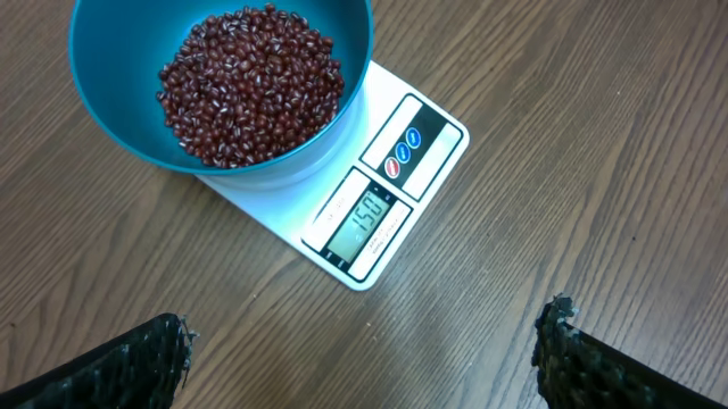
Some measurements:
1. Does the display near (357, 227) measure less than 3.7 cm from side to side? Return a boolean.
true
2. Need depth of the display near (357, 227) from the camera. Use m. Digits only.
0.269
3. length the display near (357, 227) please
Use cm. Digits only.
5.0
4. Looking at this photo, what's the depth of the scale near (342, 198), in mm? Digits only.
270
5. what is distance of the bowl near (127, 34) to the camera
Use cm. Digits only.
23.0
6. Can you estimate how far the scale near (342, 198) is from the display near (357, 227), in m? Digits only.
0.024
